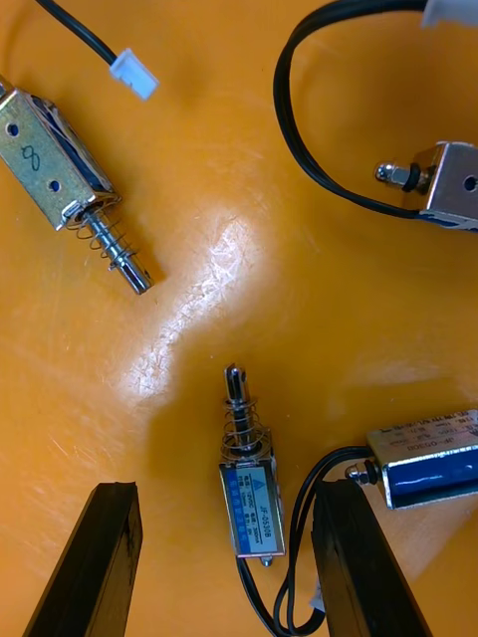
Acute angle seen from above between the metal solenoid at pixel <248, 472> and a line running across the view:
82°
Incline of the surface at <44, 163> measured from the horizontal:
1°
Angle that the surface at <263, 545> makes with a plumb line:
88°
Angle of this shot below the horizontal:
75°
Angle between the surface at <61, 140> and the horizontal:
85°
